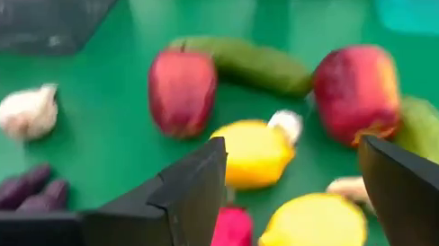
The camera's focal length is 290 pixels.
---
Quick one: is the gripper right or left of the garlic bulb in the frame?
right
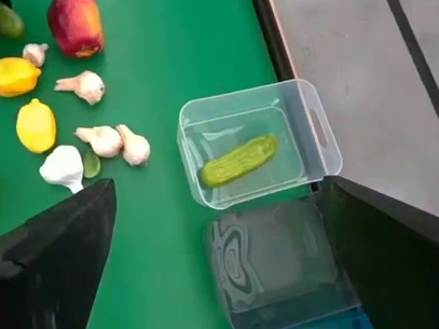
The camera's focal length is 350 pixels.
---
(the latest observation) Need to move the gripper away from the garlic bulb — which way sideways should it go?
right
